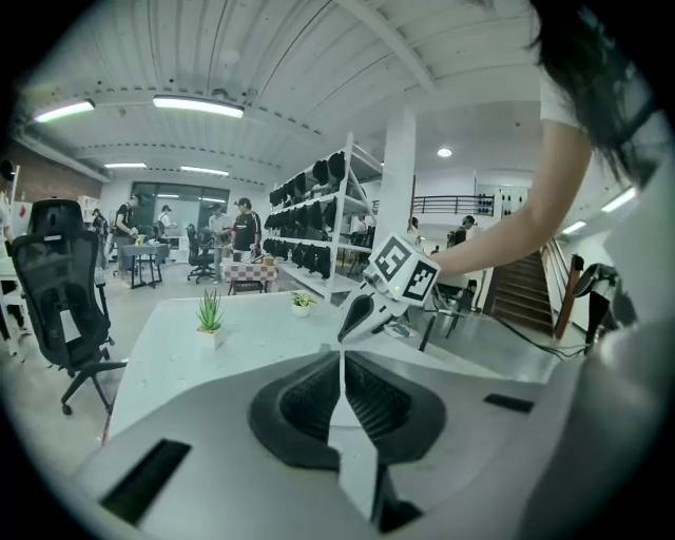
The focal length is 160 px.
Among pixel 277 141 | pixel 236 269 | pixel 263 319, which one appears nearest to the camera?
pixel 263 319

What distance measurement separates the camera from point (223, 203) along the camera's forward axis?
423.6 centimetres

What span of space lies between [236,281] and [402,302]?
7.283 feet

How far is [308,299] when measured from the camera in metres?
0.510

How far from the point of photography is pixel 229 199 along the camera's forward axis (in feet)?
13.980

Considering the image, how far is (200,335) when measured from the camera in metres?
0.264

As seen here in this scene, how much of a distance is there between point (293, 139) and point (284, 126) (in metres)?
0.664

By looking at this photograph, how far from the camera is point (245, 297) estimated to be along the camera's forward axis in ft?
1.909

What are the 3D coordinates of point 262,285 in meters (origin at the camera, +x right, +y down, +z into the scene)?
(-1.112, 0.219, 2.173)

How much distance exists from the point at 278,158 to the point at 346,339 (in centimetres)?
438.4

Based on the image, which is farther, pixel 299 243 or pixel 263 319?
pixel 299 243

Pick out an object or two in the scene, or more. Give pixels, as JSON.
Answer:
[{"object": "sheet", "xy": [345, 423]}]

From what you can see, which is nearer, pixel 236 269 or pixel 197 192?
pixel 236 269

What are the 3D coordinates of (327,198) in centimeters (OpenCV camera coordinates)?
(-10.0, -64.0, 134.5)

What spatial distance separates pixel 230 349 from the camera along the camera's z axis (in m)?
0.296

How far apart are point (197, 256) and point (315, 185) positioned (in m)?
2.837

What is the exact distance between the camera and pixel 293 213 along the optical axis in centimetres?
176.6

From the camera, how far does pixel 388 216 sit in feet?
4.759
